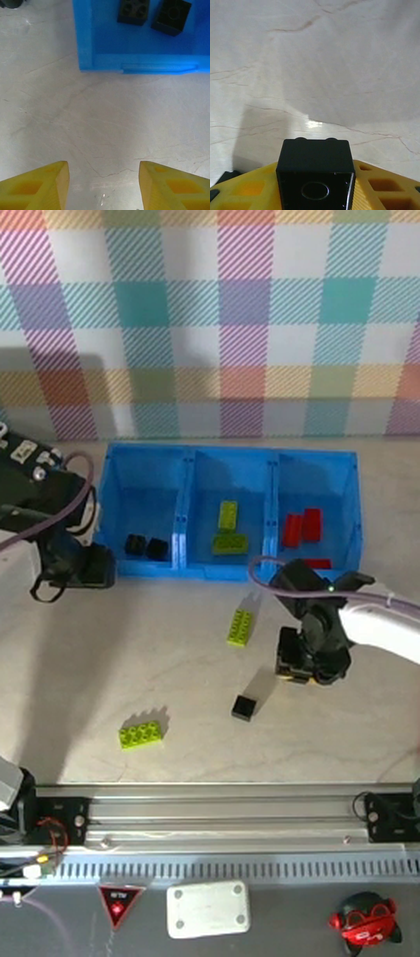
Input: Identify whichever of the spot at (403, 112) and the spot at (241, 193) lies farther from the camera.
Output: The spot at (403, 112) is more distant.
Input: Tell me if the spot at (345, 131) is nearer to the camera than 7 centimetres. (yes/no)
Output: No
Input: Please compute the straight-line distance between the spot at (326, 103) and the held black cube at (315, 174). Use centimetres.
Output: Straight line: 5 centimetres.
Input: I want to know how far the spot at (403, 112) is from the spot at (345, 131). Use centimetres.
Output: approx 4 centimetres
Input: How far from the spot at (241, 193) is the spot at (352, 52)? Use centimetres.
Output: The distance is about 8 centimetres.
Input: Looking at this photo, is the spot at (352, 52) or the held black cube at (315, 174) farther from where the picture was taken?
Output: The spot at (352, 52) is deeper.
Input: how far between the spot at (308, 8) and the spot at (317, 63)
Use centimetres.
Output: Close to 3 centimetres.
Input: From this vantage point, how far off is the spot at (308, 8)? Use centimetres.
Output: 9 centimetres or so.
